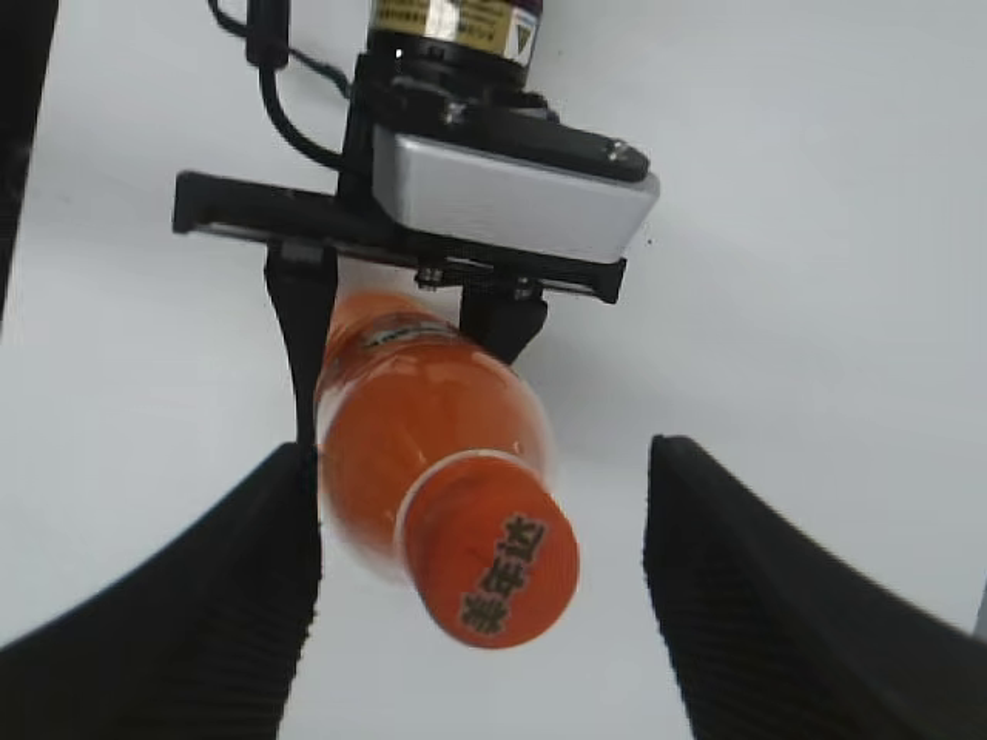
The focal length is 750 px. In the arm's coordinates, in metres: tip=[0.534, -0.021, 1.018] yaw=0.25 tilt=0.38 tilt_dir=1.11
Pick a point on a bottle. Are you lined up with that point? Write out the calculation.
Bottle: pixel (434, 435)
Spot straight below the gripper: (460, 463)
Error right in the image ≈ 0.000 m
Error up in the image ≈ -0.001 m
Image right, in the arm's axes = (cos(yaw), sin(yaw)) = (cos(0.25), sin(0.25)) = (0.969, 0.247)
Image up, in the arm's axes = (-sin(yaw), cos(yaw)) = (-0.247, 0.969)
Move = error right · image right + error up · image up = 0.000 · (0.969, 0.247) + (-0.001) · (-0.247, 0.969) = (0.000, -0.001) m
Target = tip + move = (0.534, -0.021) + (0.000, -0.001) = (0.534, -0.022) m
Length of the move = √(0.000² + (-0.001)²) = 0.001 m
Lined up (within 0.02 m)? 0.001 < 0.02, so yes
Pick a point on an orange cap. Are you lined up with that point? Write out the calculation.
Orange cap: pixel (491, 551)
Spot straight below the gripper: (460, 463)
Error right in the image ≈ 0.003 m
Error up in the image ≈ -0.013 m
Image right, in the arm's axes = (cos(yaw), sin(yaw)) = (cos(0.25), sin(0.25)) = (0.969, 0.247)
Image up, in the arm's axes = (-sin(yaw), cos(yaw)) = (-0.247, 0.969)
Move = error right · image right + error up · image up = 0.003 · (0.969, 0.247) + (-0.013) · (-0.247, 0.969) = (0.006, -0.012) m
Target = tip + move = (0.534, -0.021) + (0.006, -0.012) = (0.540, -0.033) m
Length of the move = √(0.006² + (-0.012)²) = 0.013 m
Lined up (within 0.02 m)? 0.013 < 0.02, so yes
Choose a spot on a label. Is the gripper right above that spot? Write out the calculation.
Label: pixel (491, 26)
Spot straight below the gripper: (460, 463)
Error right in the image ≈ 0.036 m
Error up in the image ≈ 0.104 m
Image right, in the arm's axes = (cos(yaw), sin(yaw)) = (cos(0.25), sin(0.25)) = (0.969, 0.247)
Image up, in the arm's axes = (-sin(yaw), cos(yaw)) = (-0.247, 0.969)
Move = error right · image right + error up · image up = 0.036 · (0.969, 0.247) + 0.104 · (-0.247, 0.969) = (0.009, 0.110) m
Target = tip + move = (0.534, -0.021) + (0.009, 0.110) = (0.543, 0.089) m
Length of the move = √(0.009² + 0.110²) = 0.110 m
Lined up (within 0.02 m)? 0.110 ≥ 0.02, so no
